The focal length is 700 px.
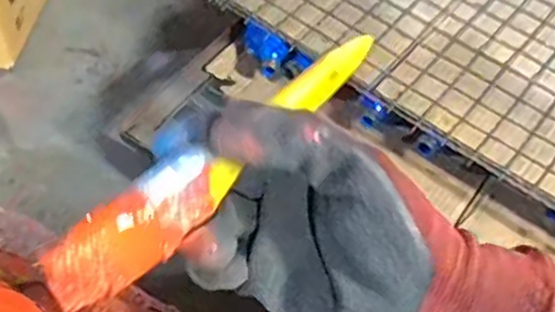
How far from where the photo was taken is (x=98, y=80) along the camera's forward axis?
1.045 metres

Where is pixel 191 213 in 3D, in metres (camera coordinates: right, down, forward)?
(-0.033, 0.022, 0.265)

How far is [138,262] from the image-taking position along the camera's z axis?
24.9cm

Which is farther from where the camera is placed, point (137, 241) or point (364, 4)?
point (364, 4)

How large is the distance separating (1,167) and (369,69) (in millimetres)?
518

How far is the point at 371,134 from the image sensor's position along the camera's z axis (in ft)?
2.869

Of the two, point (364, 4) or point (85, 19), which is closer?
point (364, 4)

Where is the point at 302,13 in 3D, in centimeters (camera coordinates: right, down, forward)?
(3.0, -17.6, 86.7)

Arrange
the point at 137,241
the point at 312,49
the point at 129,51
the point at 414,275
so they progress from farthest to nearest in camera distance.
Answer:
the point at 129,51
the point at 312,49
the point at 414,275
the point at 137,241

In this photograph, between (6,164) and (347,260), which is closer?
(347,260)

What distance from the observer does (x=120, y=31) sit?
1103 millimetres

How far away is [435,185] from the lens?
84.2 centimetres

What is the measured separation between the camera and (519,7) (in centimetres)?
88.3

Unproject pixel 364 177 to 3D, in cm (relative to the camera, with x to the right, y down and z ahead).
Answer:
(3.3, 0.8, 26.8)

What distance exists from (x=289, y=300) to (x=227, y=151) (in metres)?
0.081

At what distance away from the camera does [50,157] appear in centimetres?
95.0

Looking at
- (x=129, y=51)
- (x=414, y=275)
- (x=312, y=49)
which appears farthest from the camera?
(x=129, y=51)

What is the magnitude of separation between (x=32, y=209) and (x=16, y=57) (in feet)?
0.895

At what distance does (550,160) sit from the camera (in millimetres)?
765

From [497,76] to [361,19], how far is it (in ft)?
0.569

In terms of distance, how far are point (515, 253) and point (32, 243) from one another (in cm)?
51.2

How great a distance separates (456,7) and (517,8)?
0.076m

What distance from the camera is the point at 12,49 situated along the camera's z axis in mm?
1040
